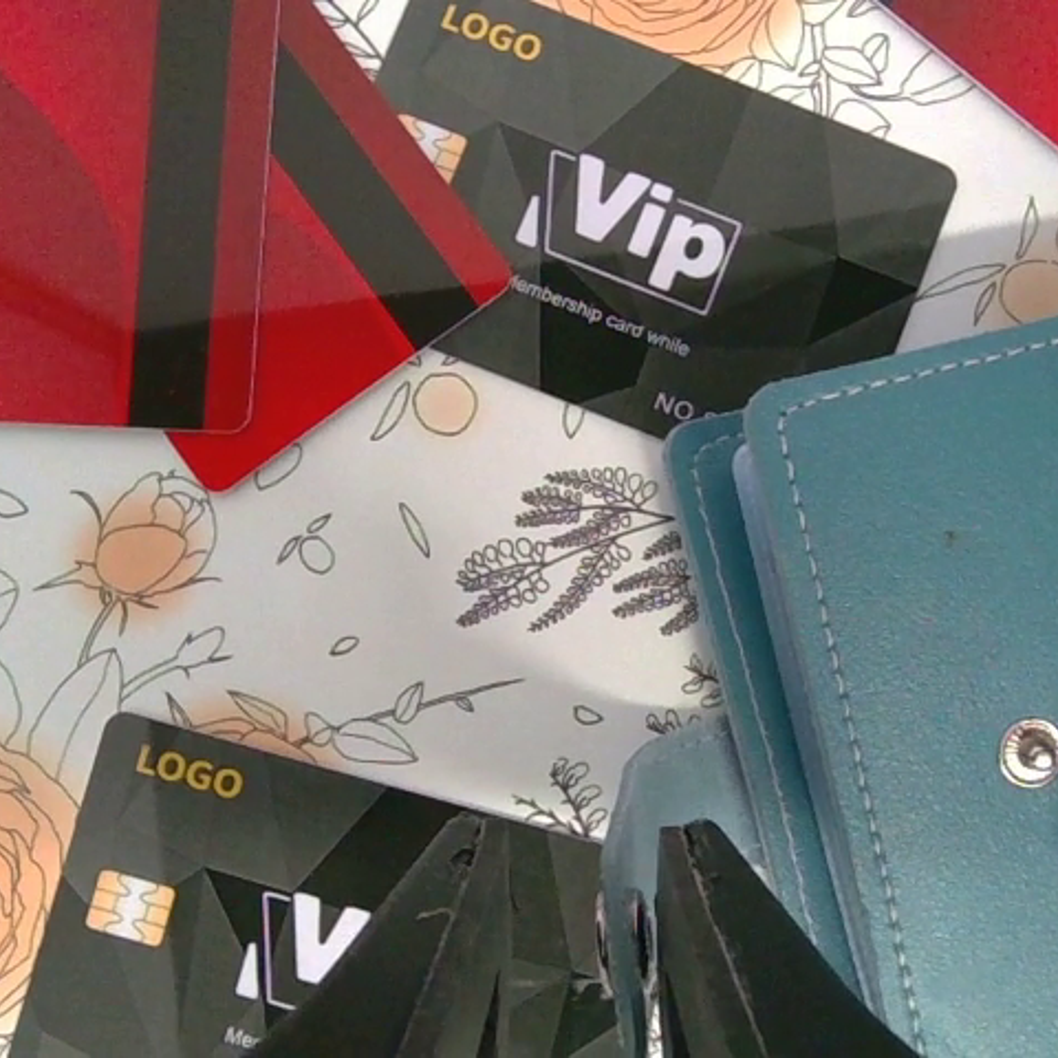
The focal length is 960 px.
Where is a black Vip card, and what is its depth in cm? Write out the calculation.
Position in the image: (713, 225)
Edges: (438, 157), (898, 337)
Size in pixels = √((898 − 438)² + (337 − 157)²) = 494 px
True size ≈ 7.2 cm
Distance from the camera = focal length × true size / size in pixels = 960 × 7.2 / 494 = 14.0 cm
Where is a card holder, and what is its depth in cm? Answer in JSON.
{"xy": [1037, 605], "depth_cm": 11.7}
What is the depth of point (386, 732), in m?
0.14
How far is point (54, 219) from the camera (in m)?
0.14
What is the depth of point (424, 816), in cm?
13.5
